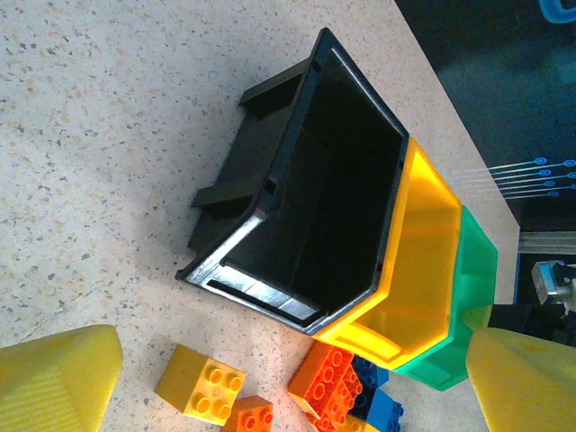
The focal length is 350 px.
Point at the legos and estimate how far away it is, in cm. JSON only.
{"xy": [199, 382], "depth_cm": 19.7}
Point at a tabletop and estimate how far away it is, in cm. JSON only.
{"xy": [108, 135], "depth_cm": 20.7}
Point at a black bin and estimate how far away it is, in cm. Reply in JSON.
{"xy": [334, 207], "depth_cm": 31.0}
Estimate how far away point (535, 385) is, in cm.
6.8
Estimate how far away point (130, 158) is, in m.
0.21
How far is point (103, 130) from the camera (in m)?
0.20
